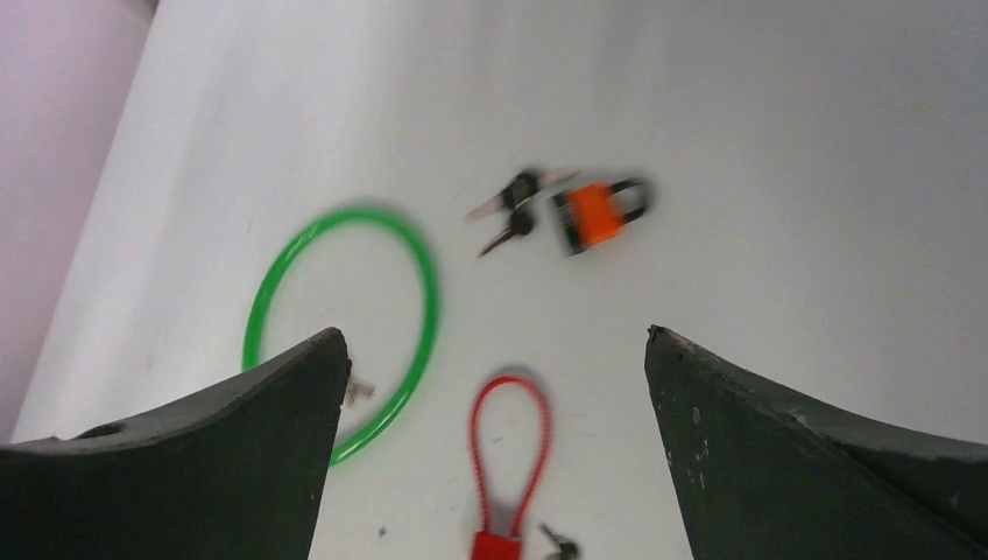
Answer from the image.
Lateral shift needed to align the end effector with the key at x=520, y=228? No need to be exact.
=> 2 cm right
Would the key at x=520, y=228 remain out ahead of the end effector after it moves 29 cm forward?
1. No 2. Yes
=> 1
